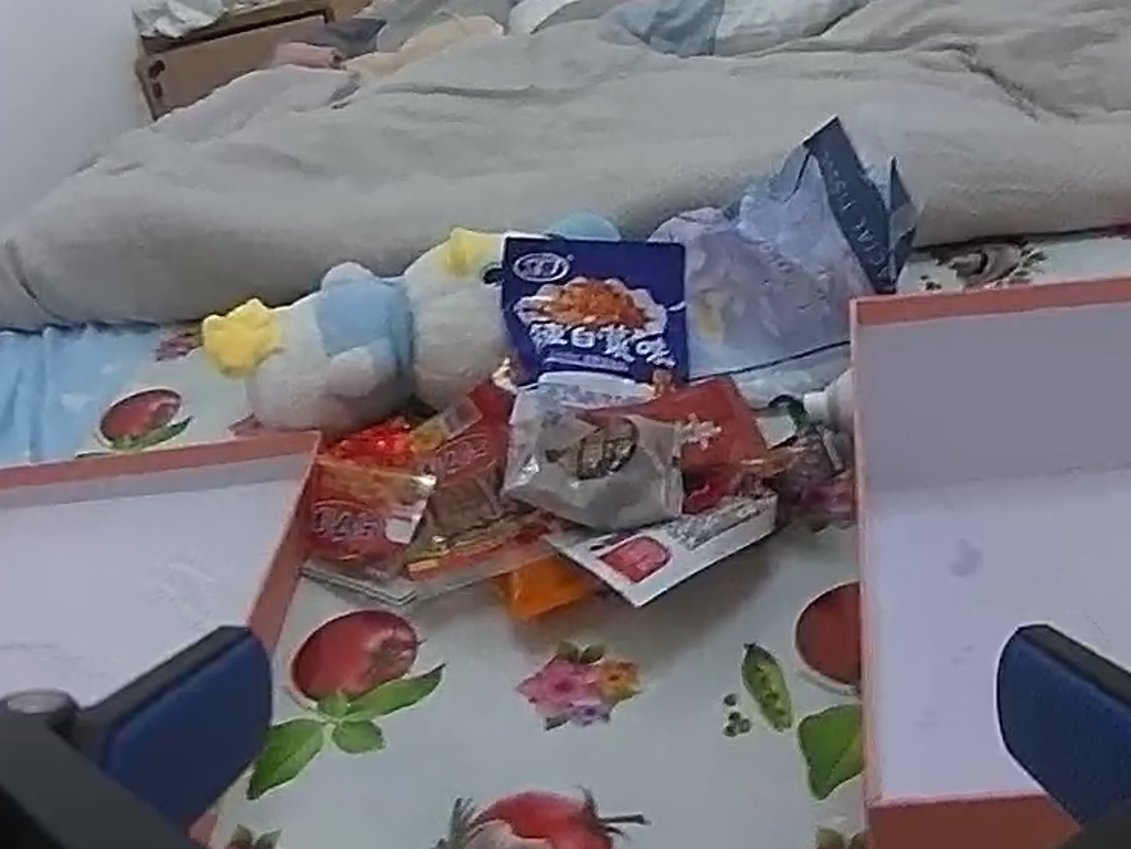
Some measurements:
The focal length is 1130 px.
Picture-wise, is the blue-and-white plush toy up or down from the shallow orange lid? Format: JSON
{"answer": "up"}
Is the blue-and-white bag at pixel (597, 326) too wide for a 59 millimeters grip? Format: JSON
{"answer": true}
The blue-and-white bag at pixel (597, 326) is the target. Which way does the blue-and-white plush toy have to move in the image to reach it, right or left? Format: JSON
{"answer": "right"}
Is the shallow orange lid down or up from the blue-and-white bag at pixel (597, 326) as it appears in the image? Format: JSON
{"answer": "down"}
